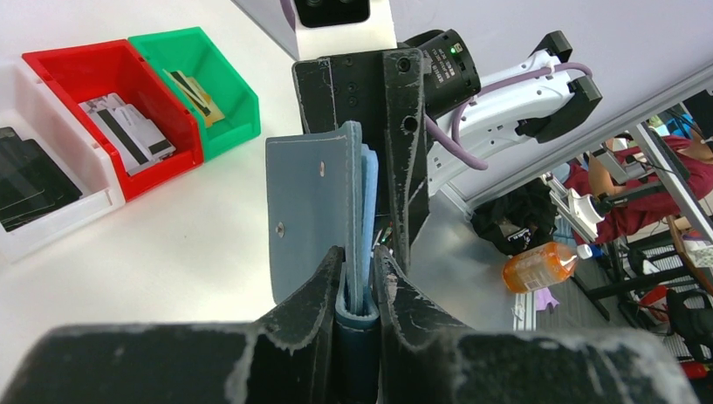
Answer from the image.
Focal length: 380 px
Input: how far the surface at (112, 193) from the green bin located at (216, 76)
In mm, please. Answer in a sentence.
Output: The green bin located at (216, 76) lies at a distance from the surface at (112, 193) of about 261 mm.
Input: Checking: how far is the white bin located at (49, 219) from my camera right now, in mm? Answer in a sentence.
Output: The white bin located at (49, 219) has a depth from the camera of 386 mm.
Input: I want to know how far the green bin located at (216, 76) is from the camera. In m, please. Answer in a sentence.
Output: Along the camera's viewing axis, the green bin located at (216, 76) is 0.604 m out.
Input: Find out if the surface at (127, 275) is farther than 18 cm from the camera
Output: yes
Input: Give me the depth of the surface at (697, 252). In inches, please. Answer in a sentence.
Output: From where the picture was taken, the surface at (697, 252) is about 101.7 in away.
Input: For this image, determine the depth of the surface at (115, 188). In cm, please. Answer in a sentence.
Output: The surface at (115, 188) lies at roughly 43.5 cm from the camera.
